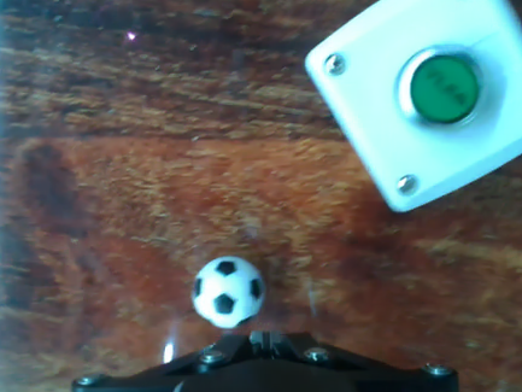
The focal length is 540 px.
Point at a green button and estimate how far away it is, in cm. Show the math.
Location: (444, 82)
Opposite edges: (410, 89), (479, 89)
Size in the image = 479 - 410 = 69 px
Physical size ≈ 2.2 cm
Distance from the camera = focal length × physical size / size in the image = 540 × 2.2 / 69 = 17.2 cm
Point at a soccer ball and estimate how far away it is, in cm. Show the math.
Location: (229, 290)
Opposite edges: (203, 316), (254, 266)
Size in the image = √((254 - 203)² + (316 - 266)²) = 71 px
Physical size ≈ 3.4 cm
Distance from the camera = focal length × physical size / size in the image = 540 × 3.4 / 71 = 25.9 cm
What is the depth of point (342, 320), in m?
0.295
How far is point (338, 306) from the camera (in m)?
0.294
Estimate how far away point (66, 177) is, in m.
0.290
